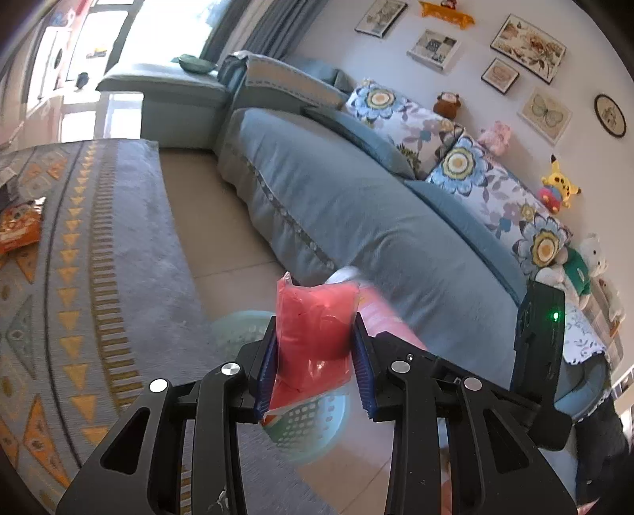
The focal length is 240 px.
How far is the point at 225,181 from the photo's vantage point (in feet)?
3.664

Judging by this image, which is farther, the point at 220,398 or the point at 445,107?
the point at 445,107

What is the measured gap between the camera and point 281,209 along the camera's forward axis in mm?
818

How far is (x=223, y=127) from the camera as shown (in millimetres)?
1068

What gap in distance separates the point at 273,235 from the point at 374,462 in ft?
2.714

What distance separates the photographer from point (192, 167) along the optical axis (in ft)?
3.548

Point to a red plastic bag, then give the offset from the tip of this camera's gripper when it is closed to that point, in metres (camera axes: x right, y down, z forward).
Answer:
(312, 337), offset (-0.002, -0.003, -0.030)

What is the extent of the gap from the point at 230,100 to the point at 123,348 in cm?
128.6

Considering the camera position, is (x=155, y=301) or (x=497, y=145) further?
(x=497, y=145)

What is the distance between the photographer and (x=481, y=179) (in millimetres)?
857

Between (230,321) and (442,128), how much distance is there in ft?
3.983

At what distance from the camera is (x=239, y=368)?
0.076m

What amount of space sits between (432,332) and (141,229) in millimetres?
632

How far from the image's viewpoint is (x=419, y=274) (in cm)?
55.7

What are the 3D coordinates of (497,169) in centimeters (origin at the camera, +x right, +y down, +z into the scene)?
(81.8, -41.9, 82.4)

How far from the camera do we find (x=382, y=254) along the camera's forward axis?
607 mm

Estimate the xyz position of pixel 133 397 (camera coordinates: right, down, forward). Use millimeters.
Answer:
(-142, 105, 126)

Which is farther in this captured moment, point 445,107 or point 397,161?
point 445,107
